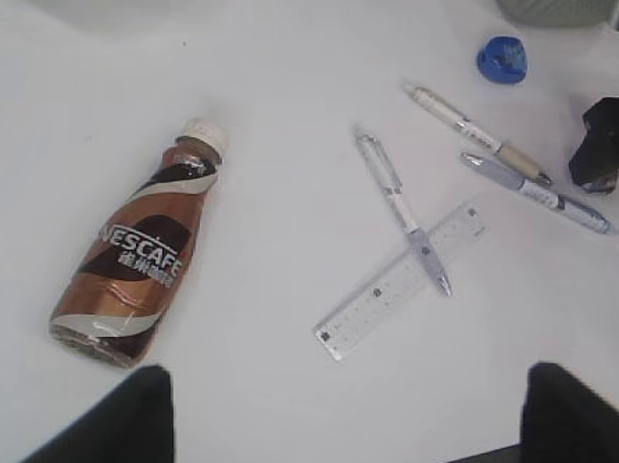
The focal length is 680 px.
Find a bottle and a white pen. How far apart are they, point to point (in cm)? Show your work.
Bottle: pixel (108, 312), depth ~ 38.2 cm
White pen: pixel (504, 176), depth ~ 55.0 cm
Gap across the image ~ 27.7 cm
Depth gap = 55.0 - 38.2 = 16.8 cm
Straight-line distance = sqrt(gap across the image**2 + depth gap**2) = sqrt(27.7**2 + 16.8**2) = 32.4 cm
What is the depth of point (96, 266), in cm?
39.4
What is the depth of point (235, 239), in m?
0.476
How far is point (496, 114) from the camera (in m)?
0.575
